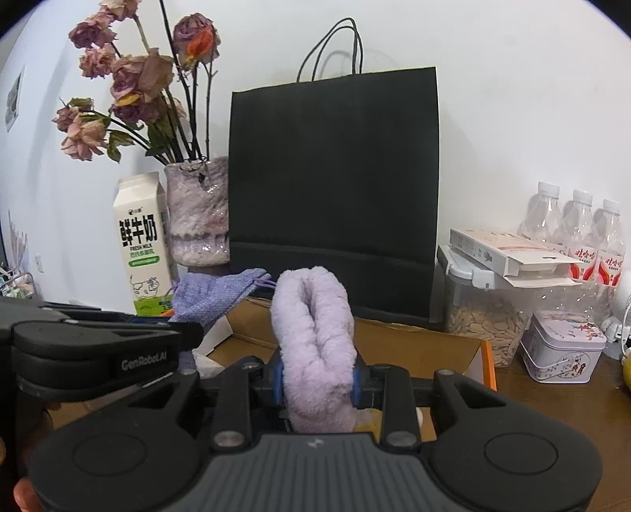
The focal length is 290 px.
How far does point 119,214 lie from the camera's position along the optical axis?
0.341 meters

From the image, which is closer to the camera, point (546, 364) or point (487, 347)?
point (487, 347)

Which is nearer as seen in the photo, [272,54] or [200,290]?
[200,290]

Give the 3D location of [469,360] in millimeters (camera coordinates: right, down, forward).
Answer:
(148, 75, 251)

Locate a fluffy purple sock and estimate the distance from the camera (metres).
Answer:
[313, 335], 0.126 metres

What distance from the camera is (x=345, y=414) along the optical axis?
0.347 feet

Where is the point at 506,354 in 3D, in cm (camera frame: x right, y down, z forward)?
(22.6, 8.4, 28.9)

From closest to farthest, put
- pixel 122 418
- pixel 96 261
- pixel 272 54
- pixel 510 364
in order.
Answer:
pixel 122 418 → pixel 510 364 → pixel 272 54 → pixel 96 261

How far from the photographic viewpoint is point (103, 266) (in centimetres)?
68.2

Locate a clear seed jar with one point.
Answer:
(485, 315)

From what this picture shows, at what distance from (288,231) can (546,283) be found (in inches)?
11.19

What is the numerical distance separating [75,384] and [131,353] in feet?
0.095

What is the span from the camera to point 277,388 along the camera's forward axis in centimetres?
9.6

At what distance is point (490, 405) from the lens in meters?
0.068

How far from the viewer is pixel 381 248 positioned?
0.297 meters

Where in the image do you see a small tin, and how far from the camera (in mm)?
(564, 347), 236 mm

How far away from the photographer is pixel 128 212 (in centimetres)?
34.4

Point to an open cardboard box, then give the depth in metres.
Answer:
[394,347], 0.281 metres

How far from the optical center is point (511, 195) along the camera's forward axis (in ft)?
1.060

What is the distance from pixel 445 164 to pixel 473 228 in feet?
0.307

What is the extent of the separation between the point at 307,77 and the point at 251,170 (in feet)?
0.590
